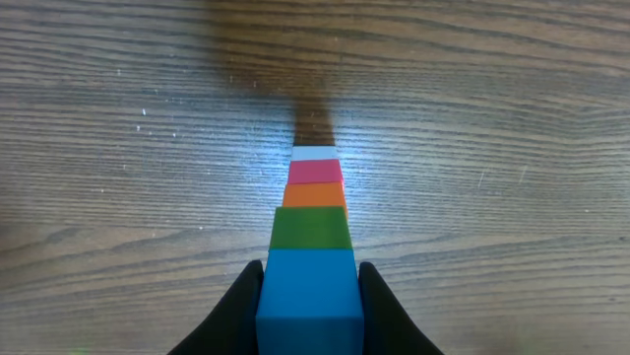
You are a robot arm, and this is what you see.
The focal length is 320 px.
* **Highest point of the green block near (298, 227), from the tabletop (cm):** 11
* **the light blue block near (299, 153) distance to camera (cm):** 18
